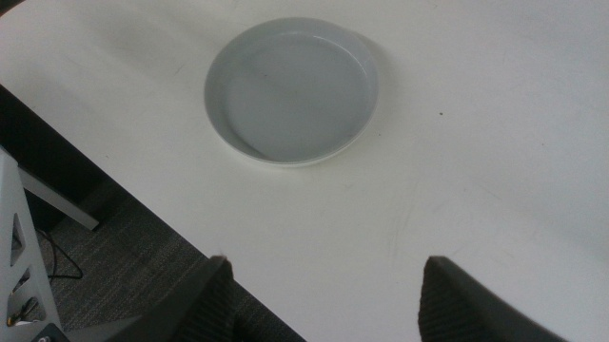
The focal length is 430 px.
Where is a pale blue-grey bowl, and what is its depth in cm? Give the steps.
Pixel: (289, 90)
Opposite edges: (204, 91), (378, 91)
Size in pixels = 378 - 204 = 174 px
Actual size: about 18.3 cm
Depth = focal length * actual size / size in pixels = 430 * 18.3 / 174 = 45.2 cm
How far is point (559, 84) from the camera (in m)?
0.440
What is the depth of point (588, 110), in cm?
42.3
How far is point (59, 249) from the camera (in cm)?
125.7
